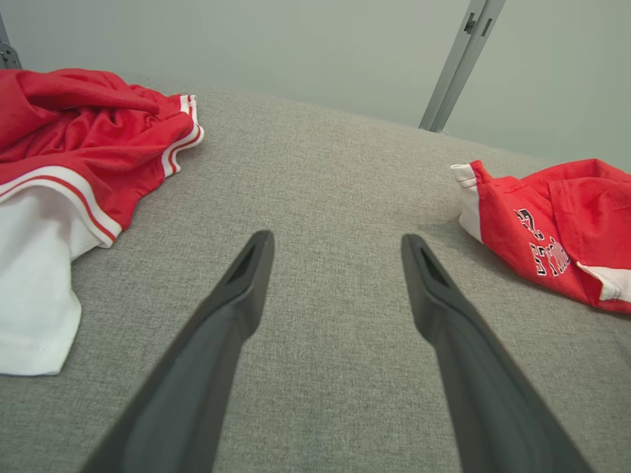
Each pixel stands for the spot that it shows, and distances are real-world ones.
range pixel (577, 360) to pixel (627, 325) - 7.3 centimetres
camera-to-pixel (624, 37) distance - 59.3 centimetres
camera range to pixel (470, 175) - 22.3 centimetres
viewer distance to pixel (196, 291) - 19.4 centimetres
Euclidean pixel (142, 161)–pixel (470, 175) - 23.1 centimetres
